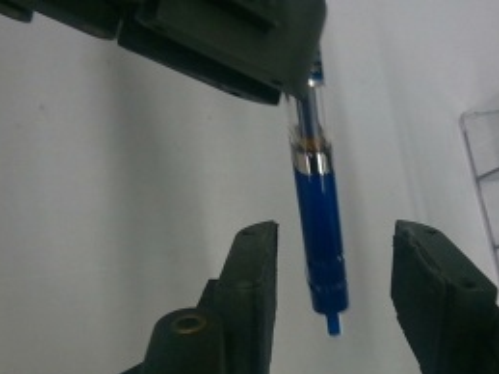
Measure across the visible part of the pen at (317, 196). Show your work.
Actual span ≈ 1.1 cm
Edge pixels: (296, 199), (337, 194)
Apparent span = √((337 − 296)² + (199 − 194)²) = 41 px
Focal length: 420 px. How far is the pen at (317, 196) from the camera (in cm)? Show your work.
Distance = focal length × actual span ÷ apparent span = 420 × 1.1 ÷ 41 = 11.3 cm
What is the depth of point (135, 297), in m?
0.21
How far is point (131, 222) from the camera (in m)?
0.21
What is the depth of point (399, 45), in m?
0.25
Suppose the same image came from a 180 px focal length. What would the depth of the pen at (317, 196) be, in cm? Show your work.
Distance = focal length × actual span ÷ apparent span = 180 × 1.1 ÷ 41 = 4.8 cm
